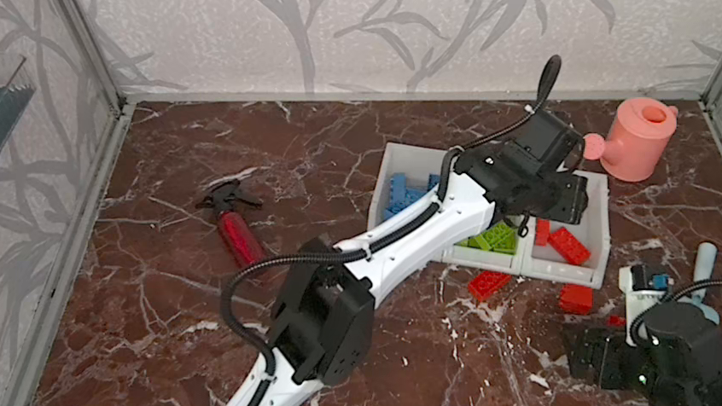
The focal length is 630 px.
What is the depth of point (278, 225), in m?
1.05
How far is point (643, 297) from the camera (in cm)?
72.4
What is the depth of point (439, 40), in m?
1.18
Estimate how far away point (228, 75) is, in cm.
123.4
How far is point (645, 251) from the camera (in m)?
1.02
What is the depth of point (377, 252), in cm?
60.9
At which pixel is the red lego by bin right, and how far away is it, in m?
(484, 283), 0.957 m
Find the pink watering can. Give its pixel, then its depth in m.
(640, 132), 1.024 m
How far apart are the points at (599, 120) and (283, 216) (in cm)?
62.2
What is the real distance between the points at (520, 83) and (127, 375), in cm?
86.1
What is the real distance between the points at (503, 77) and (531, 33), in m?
0.11
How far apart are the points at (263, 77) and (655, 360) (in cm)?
87.7
